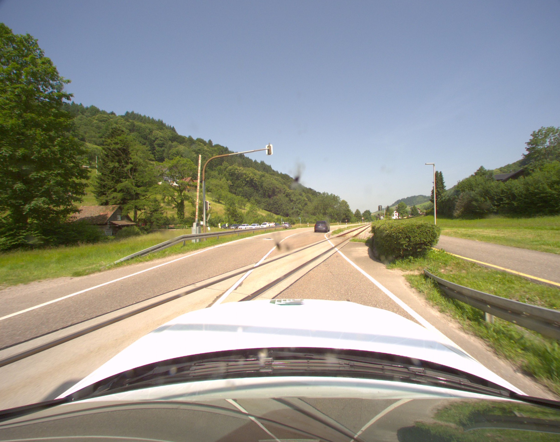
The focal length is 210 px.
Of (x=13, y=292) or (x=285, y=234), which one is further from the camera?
(x=285, y=234)

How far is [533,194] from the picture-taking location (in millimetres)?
45557

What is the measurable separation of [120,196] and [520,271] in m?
55.1

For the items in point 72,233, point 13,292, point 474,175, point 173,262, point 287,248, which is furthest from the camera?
point 474,175

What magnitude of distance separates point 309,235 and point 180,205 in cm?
5325

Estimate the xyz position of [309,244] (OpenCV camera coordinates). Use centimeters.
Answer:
(162, 151, 1310)

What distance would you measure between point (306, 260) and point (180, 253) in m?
5.64

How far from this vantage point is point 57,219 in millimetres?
19228

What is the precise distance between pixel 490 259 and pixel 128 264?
1127cm

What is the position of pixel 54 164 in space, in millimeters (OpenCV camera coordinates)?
(-20670, -4947, 18843)

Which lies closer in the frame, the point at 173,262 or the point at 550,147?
the point at 173,262

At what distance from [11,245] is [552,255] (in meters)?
32.3

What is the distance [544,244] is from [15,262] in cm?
2516

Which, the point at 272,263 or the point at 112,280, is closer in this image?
the point at 112,280

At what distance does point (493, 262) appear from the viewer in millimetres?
5578

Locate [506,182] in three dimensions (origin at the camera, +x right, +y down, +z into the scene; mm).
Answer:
(54569, -8937, 51423)

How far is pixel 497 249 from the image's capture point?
24.0 feet

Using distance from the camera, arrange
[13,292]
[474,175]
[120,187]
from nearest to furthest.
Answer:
1. [13,292]
2. [120,187]
3. [474,175]

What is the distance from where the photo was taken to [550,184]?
41.9m

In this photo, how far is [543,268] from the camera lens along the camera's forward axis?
4.82 m

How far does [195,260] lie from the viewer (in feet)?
25.6

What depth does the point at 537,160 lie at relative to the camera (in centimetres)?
5263

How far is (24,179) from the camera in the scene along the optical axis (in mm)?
18909
